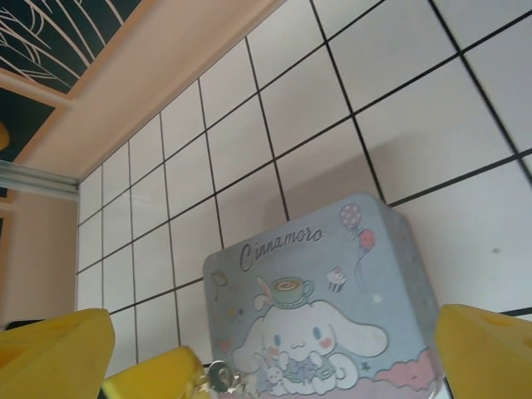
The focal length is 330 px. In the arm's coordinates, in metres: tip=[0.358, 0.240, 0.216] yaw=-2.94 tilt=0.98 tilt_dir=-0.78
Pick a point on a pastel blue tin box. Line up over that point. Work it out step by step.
Pastel blue tin box: pixel (391, 283)
Going straight down, the gripper lands at: (415, 311)
Error right in the image ≈ -0.011 m
Error up in the image ≈ 0.017 m
Image right, in the arm's axes = (cos(yaw), sin(yaw)) = (cos(-2.94), sin(-2.94)) = (-0.980, -0.200)
Image up, in the arm's axes = (-sin(yaw), cos(yaw)) = (0.200, -0.980)
Move = error right × image right + error up × image up = -0.011 × (-0.980, -0.200) + 0.017 × (0.200, -0.980) = (0.014, -0.014) m
New position = tip + move = (0.358, 0.240) + (0.014, -0.014) = (0.372, 0.226) m
Distance to move = √(0.014² + (-0.014)²) = 0.01980 m
Lined up before moving (within 0.02 m)? 0.01980 < 0.02, so yes
